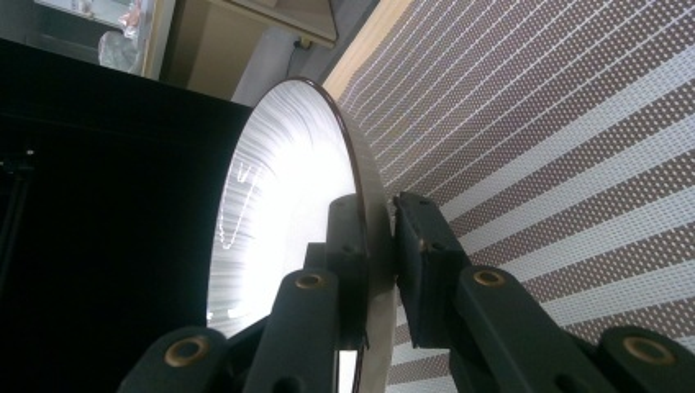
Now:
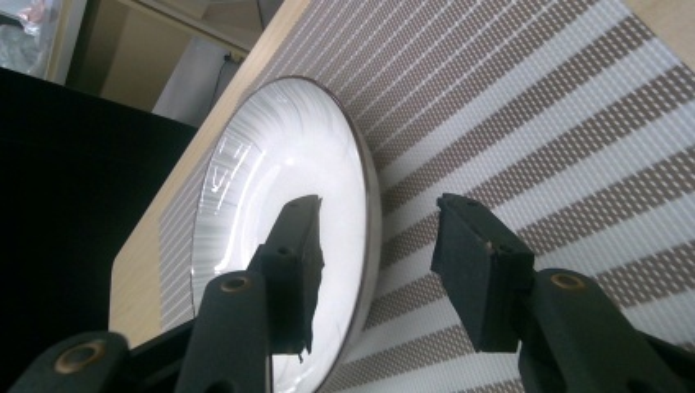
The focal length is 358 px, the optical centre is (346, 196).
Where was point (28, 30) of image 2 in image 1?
[127, 34]
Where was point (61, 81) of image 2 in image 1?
[155, 77]
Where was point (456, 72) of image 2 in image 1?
[640, 33]
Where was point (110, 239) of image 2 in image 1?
[201, 221]
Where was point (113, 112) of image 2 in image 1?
[200, 103]
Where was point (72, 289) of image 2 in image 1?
[172, 264]
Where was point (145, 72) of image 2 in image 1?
[224, 64]
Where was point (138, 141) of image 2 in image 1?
[222, 129]
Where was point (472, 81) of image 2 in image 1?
[666, 40]
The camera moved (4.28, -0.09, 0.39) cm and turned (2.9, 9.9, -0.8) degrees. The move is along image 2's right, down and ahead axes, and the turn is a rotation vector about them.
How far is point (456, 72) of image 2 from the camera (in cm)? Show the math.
Match in image 1: (640, 33)
Lens distortion: small
Without the rotation = (640, 33) rotated by (-2.9, -9.9, 0.8) degrees = (546, 74)
Disparity in x = 546 - 456 = 90 px
Pixels from centre = 546 - 346 = 200 px
Depth = (focal length · move right - pixels from centre · move ahead) / disparity = (358 · 4.28 - 200 · 0.39) / 90 = (1532.24 - 78) / 90 = 1454.24 / 90 = 16.2 cm
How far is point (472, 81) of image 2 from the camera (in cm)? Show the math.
Match in image 1: (666, 40)
Lens distortion: small
Without the rotation = (666, 40) rotated by (-2.9, -9.9, 0.8) degrees = (566, 82)
Disparity in x = 566 - 472 = 94 px
Pixels from centre = 566 - 346 = 220 px
Depth = (focal length · move right - pixels from centre · move ahead) / disparity = (358 · 4.28 - 220 · 0.39) / 94 = (1532.24 - 85.8) / 94 = 1446.44 / 94 = 15.4 cm
